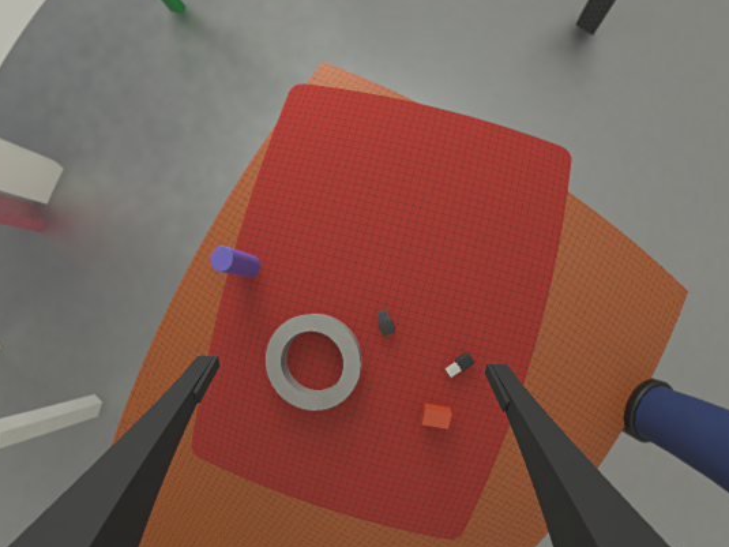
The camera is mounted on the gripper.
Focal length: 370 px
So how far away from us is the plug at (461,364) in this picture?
Around 0.41m
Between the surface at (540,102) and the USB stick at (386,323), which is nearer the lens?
The USB stick at (386,323)
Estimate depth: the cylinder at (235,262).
Around 0.38m
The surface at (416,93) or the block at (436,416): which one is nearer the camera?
The block at (436,416)
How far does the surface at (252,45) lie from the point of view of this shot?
Around 1.54m
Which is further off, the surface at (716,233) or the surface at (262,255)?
The surface at (716,233)
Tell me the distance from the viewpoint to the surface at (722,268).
Around 1.21m
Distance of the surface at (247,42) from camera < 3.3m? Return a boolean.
True
